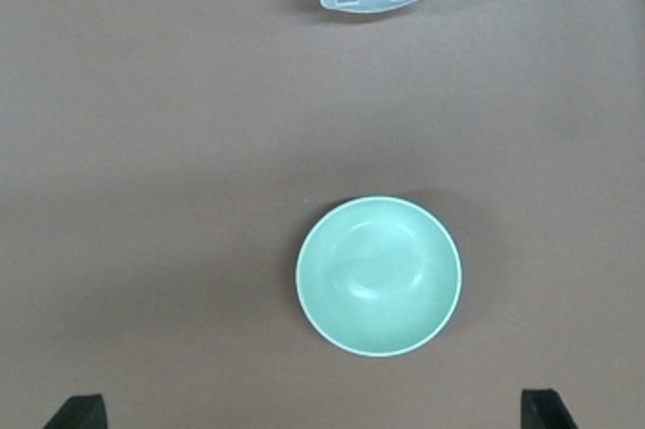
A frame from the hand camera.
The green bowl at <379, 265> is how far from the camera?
0.616 m.
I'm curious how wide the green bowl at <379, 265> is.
0.138 m.
